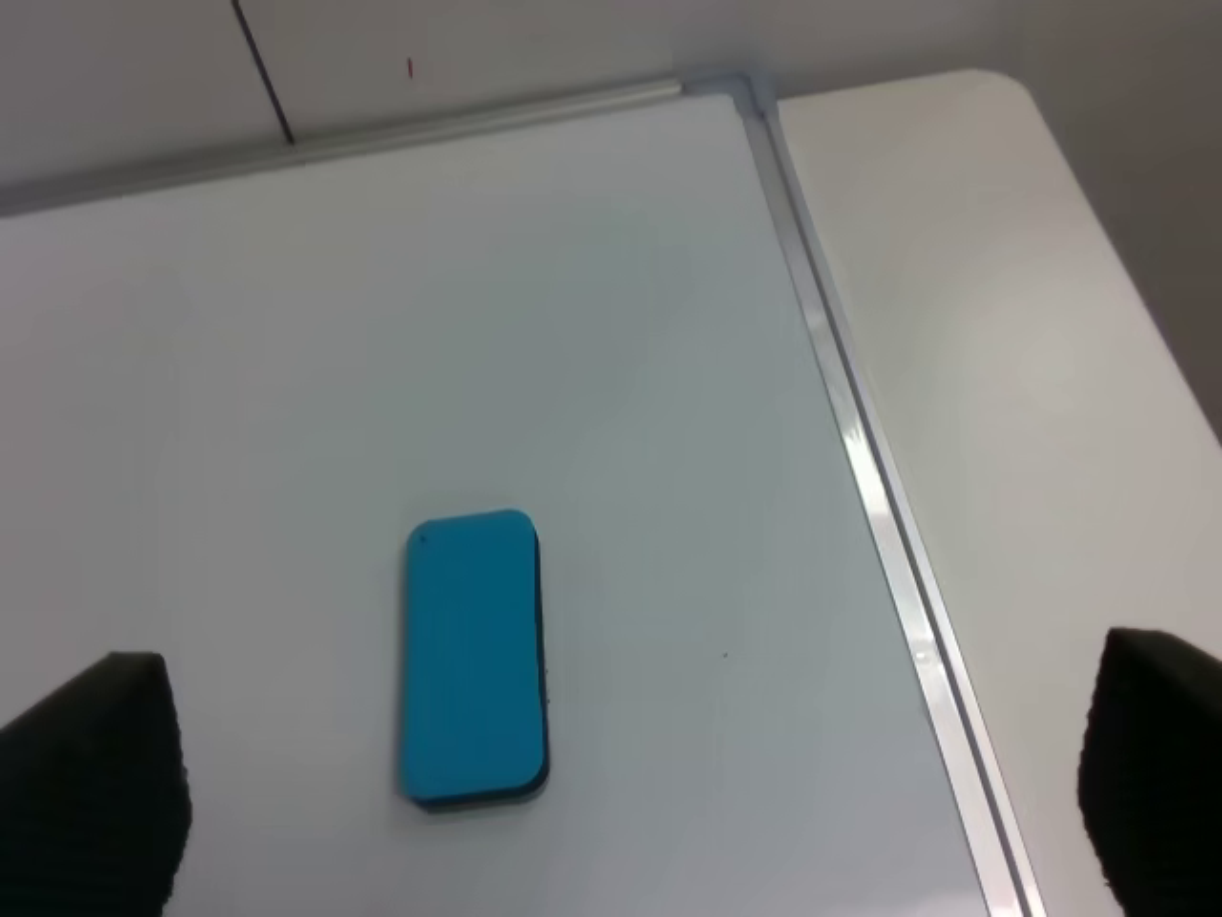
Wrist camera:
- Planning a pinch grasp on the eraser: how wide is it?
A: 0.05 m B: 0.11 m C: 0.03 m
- A
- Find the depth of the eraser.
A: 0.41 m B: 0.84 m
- A
